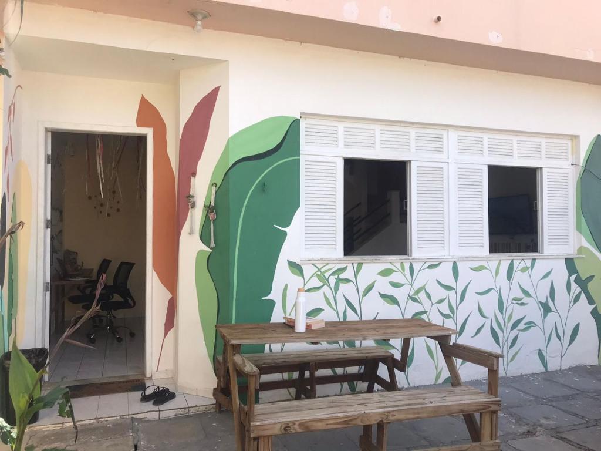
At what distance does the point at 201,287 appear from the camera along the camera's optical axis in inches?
148

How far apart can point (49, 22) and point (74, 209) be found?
4205mm

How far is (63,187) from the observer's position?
266 inches

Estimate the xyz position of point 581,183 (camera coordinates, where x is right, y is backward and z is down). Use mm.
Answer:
(3097, -4949, -463)

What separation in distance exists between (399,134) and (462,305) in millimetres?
1764

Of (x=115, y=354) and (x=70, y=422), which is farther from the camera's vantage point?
(x=115, y=354)

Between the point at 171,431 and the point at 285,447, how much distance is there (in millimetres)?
841

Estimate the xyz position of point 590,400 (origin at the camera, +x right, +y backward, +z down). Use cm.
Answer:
(255, -395, 154)

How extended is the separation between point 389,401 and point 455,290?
1.96 meters

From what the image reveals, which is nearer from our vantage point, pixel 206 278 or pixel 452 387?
pixel 452 387

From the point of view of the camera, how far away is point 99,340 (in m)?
5.34

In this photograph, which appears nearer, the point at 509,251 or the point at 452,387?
the point at 452,387

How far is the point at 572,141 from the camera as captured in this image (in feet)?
16.3

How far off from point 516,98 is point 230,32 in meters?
2.98

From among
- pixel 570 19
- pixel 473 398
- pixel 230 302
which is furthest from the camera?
pixel 570 19

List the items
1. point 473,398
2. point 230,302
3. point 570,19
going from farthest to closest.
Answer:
point 570,19
point 230,302
point 473,398

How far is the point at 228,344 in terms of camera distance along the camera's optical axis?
9.20 ft

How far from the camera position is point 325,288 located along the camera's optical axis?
3920 mm

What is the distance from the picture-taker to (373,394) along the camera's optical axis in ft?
9.26

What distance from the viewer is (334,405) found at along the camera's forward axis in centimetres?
260

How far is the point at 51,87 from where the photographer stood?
3828mm

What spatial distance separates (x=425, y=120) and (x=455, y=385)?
7.88 ft

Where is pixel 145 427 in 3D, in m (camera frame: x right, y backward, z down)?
(-1.13, -3.27, 1.47)
